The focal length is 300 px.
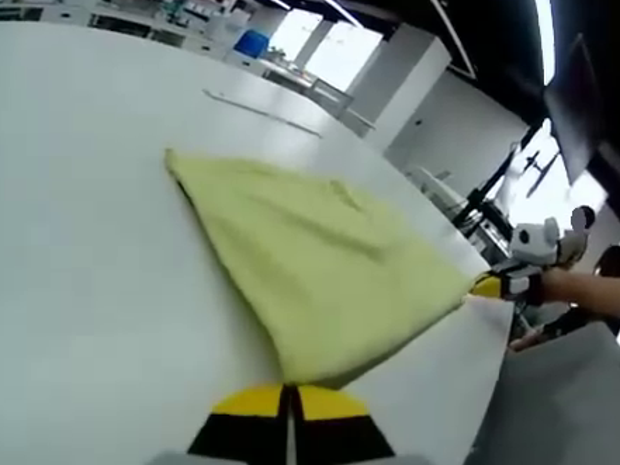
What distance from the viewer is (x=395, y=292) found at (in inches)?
10.02

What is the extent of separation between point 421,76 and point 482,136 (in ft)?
4.86

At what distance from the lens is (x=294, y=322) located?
0.517ft

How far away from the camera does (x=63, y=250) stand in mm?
109

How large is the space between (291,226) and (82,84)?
0.32 meters

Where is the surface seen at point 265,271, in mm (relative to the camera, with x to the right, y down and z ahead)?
(-27, 24, 176)

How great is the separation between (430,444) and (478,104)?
5.64 metres

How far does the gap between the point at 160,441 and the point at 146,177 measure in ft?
0.58

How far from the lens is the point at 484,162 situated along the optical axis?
4310mm

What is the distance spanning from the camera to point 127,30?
2112 millimetres

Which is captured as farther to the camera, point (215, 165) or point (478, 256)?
point (478, 256)

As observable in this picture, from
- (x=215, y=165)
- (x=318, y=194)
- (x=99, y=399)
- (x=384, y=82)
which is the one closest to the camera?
(x=99, y=399)

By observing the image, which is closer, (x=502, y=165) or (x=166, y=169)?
(x=166, y=169)

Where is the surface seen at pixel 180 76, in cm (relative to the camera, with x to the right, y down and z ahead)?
(-24.4, -31.4, 48.4)

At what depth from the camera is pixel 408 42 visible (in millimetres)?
3825

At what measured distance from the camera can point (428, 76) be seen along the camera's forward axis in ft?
13.29

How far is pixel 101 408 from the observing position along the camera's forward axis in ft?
0.24

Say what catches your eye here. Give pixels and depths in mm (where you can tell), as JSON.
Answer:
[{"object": "yellow garment", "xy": [317, 263], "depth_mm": 215}, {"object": "white table", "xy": [9, 239]}]
